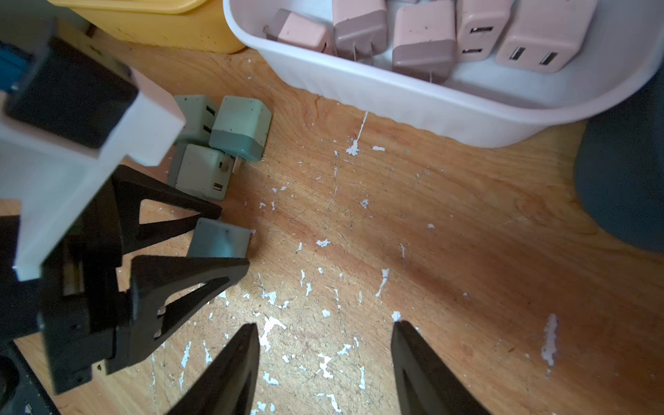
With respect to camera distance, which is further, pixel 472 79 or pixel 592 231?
pixel 472 79

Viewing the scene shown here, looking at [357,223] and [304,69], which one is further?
[357,223]

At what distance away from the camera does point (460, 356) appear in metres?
0.153

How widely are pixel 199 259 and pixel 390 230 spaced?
0.135 metres

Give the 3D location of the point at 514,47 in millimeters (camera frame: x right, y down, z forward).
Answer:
(125, -95, 152)

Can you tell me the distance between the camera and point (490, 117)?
0.113 m

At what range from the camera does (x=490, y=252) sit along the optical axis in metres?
0.157

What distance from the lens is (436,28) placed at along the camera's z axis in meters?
0.160

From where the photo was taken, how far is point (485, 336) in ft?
0.495

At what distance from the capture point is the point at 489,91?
171 mm

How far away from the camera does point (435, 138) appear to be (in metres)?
0.179

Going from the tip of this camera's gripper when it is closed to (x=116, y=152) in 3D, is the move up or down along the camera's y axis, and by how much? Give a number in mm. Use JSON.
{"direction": "up", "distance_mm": 70}

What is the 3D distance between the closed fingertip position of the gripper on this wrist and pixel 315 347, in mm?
98

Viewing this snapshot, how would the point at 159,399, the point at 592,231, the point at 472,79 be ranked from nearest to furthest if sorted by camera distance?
1. the point at 592,231
2. the point at 472,79
3. the point at 159,399

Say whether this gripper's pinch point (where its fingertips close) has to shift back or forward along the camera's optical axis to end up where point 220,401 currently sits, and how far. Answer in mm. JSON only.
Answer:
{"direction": "back", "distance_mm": 29}

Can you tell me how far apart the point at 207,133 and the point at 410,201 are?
18.9 cm

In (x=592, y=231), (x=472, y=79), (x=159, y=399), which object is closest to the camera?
(x=592, y=231)

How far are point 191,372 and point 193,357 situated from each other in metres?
0.012

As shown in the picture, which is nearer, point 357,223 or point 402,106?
point 402,106

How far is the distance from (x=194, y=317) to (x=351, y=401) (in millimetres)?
146

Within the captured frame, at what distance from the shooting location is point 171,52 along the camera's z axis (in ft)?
0.881

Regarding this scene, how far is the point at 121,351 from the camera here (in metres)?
0.125

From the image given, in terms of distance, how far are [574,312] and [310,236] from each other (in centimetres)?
17.6

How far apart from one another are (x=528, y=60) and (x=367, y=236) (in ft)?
0.513

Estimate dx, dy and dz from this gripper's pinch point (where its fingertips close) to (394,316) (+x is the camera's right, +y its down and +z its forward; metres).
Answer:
(0.049, 0.025, 0.071)

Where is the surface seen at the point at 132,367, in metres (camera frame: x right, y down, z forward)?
(-0.178, 0.143, 0.216)

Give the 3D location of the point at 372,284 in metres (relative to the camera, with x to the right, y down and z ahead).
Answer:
(0.036, 0.057, 0.174)
